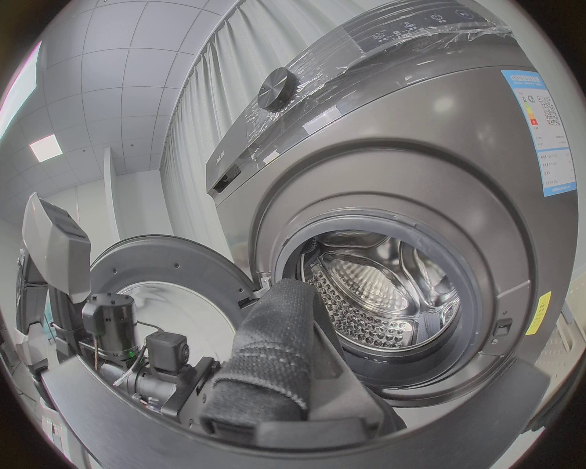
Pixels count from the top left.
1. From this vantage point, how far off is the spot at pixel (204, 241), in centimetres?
182.4 centimetres
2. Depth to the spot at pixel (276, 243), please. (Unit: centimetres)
26.8 centimetres
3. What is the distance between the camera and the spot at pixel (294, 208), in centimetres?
22.2 centimetres
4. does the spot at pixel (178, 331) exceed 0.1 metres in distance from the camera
yes
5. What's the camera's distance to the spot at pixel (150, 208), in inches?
120.0 inches
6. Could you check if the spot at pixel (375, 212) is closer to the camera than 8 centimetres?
no
